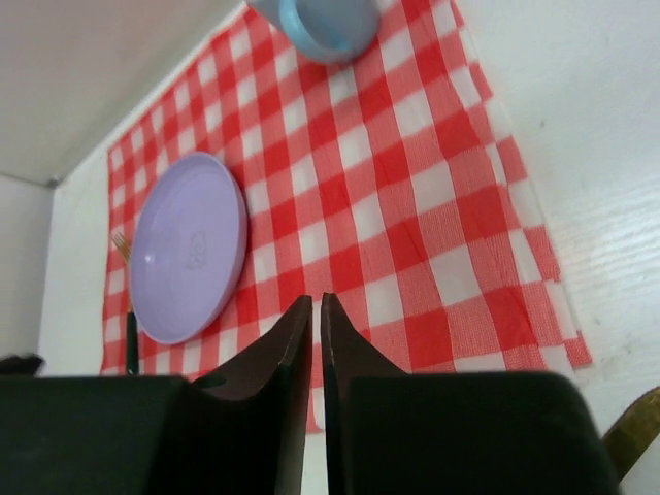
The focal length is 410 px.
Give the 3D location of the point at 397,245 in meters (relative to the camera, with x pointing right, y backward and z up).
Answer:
(0.045, -0.281, 0.003)

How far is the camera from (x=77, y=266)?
640mm

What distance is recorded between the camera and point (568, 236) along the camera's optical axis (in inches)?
8.86

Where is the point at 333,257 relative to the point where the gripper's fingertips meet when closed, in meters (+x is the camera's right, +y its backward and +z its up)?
(0.006, -0.169, 0.014)

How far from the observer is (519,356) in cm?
21.3

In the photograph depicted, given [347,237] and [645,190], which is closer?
[645,190]

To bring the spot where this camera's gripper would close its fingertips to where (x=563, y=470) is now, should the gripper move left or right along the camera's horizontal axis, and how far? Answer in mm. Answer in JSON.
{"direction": "right", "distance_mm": 22}

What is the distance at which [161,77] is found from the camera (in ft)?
1.930

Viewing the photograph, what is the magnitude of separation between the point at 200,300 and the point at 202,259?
4.3 centimetres

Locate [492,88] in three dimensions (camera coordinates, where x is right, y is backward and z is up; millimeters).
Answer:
(106, -268, 108)

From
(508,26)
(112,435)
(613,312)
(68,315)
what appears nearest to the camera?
(112,435)

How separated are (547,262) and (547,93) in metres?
0.109

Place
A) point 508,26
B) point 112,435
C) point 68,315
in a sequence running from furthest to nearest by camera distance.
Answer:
point 68,315 > point 508,26 > point 112,435

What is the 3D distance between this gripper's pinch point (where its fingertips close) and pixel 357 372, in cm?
7.2

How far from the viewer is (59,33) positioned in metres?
0.517

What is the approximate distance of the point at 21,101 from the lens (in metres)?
0.617

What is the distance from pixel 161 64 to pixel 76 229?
307 mm

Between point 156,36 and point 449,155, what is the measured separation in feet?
1.546

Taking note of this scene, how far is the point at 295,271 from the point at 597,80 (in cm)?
24.2

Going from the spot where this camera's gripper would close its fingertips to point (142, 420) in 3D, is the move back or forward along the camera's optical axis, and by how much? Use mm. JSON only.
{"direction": "back", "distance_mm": 118}

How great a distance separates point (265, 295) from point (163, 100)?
0.343 meters

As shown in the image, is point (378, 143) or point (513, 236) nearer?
point (513, 236)

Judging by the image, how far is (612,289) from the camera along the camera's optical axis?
0.208m

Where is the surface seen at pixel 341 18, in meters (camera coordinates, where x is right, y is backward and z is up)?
(0.007, -0.302, 0.173)

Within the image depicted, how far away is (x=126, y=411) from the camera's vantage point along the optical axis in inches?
1.25

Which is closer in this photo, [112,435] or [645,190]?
[112,435]

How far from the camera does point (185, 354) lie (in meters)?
0.410
